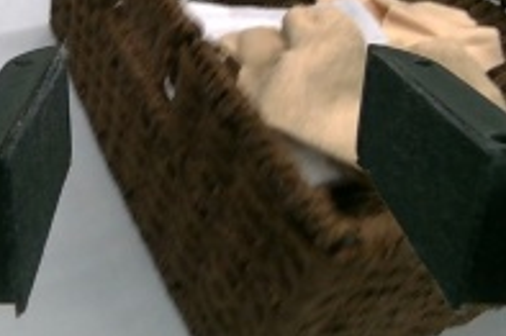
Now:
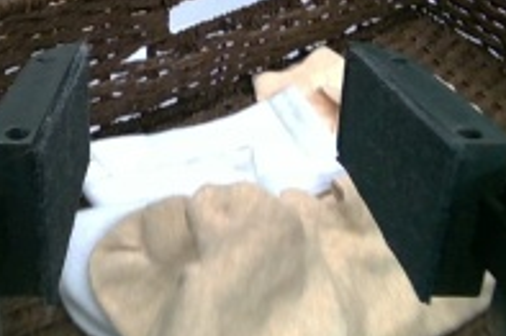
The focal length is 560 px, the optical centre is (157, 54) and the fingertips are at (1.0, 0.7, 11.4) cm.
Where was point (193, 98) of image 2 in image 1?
out of view
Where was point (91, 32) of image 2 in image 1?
out of view
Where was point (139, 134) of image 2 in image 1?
[225, 5]
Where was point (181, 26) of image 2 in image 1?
out of view
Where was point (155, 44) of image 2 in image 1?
out of view
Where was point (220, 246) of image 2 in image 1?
[311, 39]
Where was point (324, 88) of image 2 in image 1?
out of view
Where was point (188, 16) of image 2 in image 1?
out of view
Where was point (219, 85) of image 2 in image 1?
out of view
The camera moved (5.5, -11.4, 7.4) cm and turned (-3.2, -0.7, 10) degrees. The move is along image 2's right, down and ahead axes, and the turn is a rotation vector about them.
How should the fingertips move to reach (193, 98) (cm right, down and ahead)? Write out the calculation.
Same point in image 1: out of view, so can't triangulate
Depth: about 36.1 cm
Right of the camera = (x - centre x) * depth / focal length = (193 - 157) * 36.1 / 560 = 2.3 cm
Down from the camera = (y - centre y) * depth / focal length = (98 - 54) * 36.1 / 560 = 2.8 cm
From the fingertips = (right, down, depth) - fingertips = (2.3, 2.8, 36.1) - (1.0, 0.7, 11.4) = (1.3, 2.1, 24.7) cm
Would the fingertips close on that exact spot? no
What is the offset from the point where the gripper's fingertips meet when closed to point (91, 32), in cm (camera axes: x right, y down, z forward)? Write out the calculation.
Same point in image 1: out of view, so can't triangulate
Depth: about 28.9 cm
Right of the camera = (x - centre x) * depth / focal length = (91 - 157) * 28.9 / 560 = -3.4 cm
Down from the camera = (y - centre y) * depth / focal length = (32 - 54) * 28.9 / 560 = -1.1 cm
From the fingertips = (right, down, depth) - fingertips = (-3.4, -1.1, 28.9) - (1.0, 0.7, 11.4) = (-4.4, -1.8, 17.5) cm
Would the fingertips close on that exact spot? no
